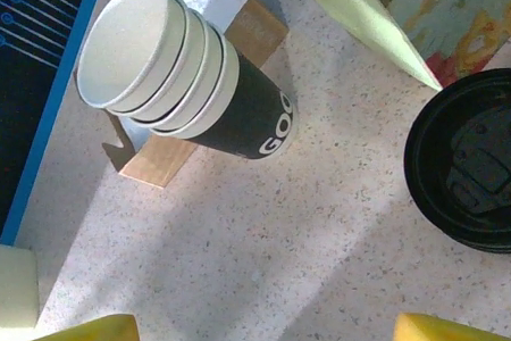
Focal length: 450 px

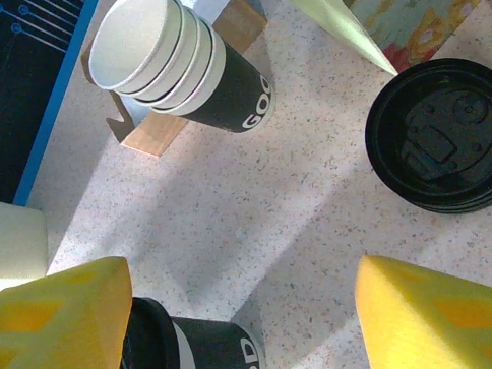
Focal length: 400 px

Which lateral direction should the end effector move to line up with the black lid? right
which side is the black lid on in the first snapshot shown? right
